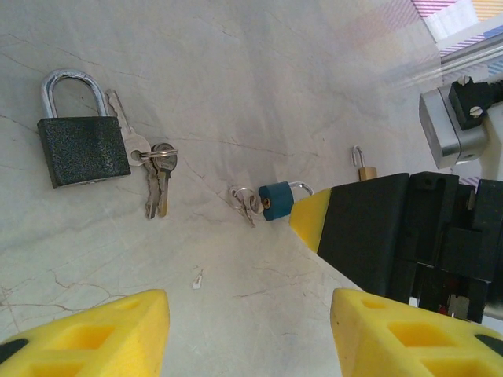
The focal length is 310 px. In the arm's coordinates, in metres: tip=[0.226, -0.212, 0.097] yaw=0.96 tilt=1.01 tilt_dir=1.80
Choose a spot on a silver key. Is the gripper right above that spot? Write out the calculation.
Silver key: pixel (137, 144)
Where the gripper would land: (127, 290)
Error right in the image ≈ -0.003 m
Error up in the image ≈ 0.070 m
Image right, in the arm's axes = (cos(yaw), sin(yaw)) = (cos(0.96), sin(0.96)) = (0.574, 0.819)
Image up, in the arm's axes = (-sin(yaw), cos(yaw)) = (-0.819, 0.574)
Move = error right × image right + error up × image up = -0.003 × (0.574, 0.819) + 0.070 × (-0.819, 0.574) = (-0.059, 0.038) m
New position = tip + move = (0.226, -0.212) + (-0.059, 0.038) = (0.167, -0.174) m
Length of the move = √((-0.059)² + 0.038²) = 0.070 m
Lined up (within 0.02 m)? 0.070 ≥ 0.02, so no
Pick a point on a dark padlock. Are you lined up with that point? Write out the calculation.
Dark padlock: pixel (84, 151)
Where the gripper would land: (127, 290)
Error right in the image ≈ -0.030 m
Error up in the image ≈ 0.058 m
Image right, in the arm's axes = (cos(yaw), sin(yaw)) = (cos(0.96), sin(0.96)) = (0.574, 0.819)
Image up, in the arm's axes = (-sin(yaw), cos(yaw)) = (-0.819, 0.574)
Move = error right × image right + error up × image up = -0.030 × (0.574, 0.819) + 0.058 × (-0.819, 0.574) = (-0.065, 0.009) m
New position = tip + move = (0.226, -0.212) + (-0.065, 0.009) = (0.161, -0.203) m
Length of the move = √((-0.065)² + 0.009²) = 0.066 m
Lined up (within 0.02 m)? 0.066 ≥ 0.02, so no
